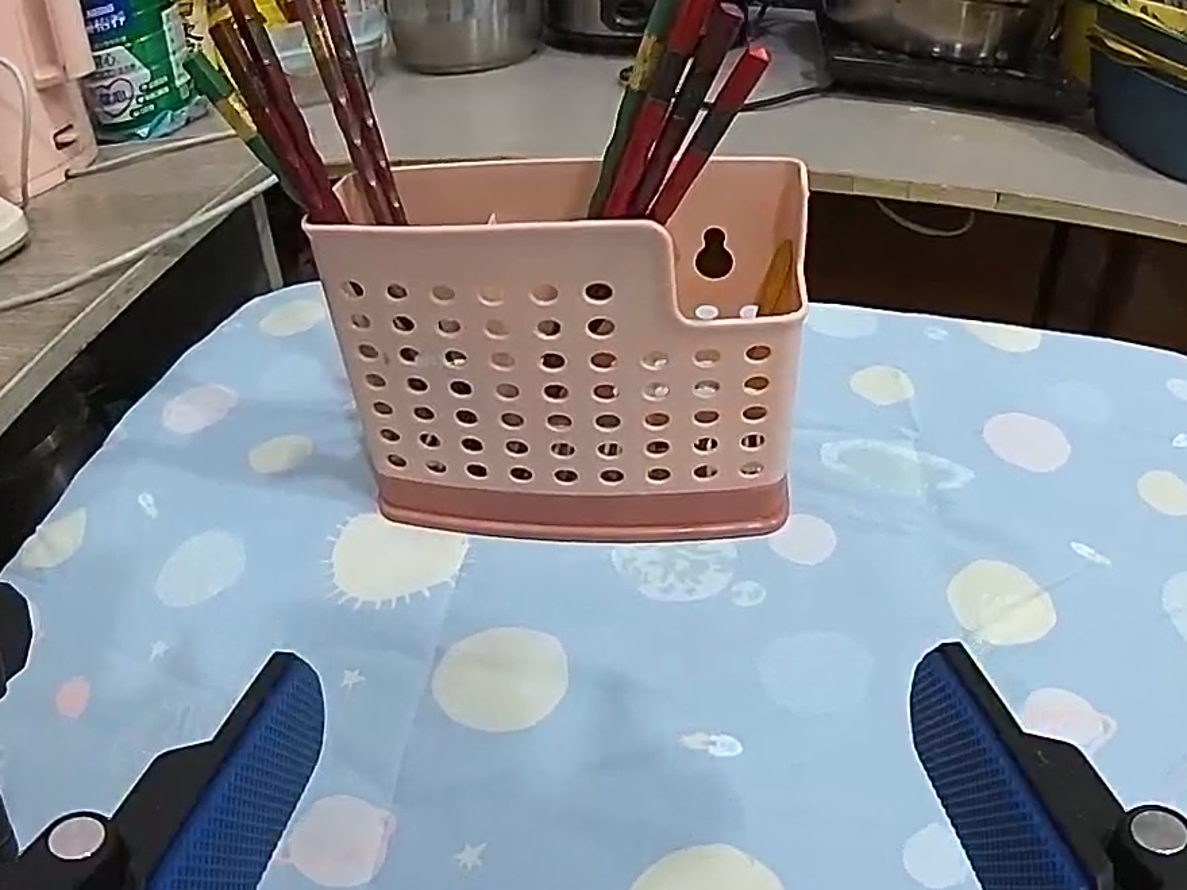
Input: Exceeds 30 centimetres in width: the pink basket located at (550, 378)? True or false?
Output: False.
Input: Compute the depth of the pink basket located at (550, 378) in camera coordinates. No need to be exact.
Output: The camera is 31 centimetres from the pink basket located at (550, 378).
